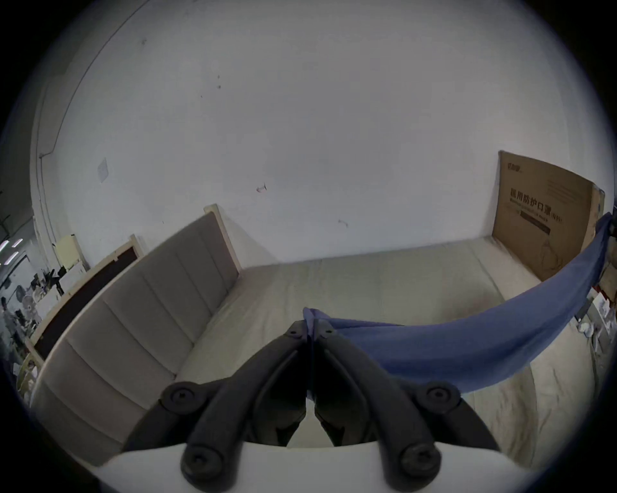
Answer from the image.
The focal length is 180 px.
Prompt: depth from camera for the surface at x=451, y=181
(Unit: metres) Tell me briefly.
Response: The estimated depth of the surface at x=451, y=181 from the camera is 0.647 metres.

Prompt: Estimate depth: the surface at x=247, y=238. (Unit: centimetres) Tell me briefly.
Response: The surface at x=247, y=238 has a depth from the camera of 89.8 centimetres.

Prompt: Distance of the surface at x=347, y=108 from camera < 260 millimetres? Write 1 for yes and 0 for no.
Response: 0

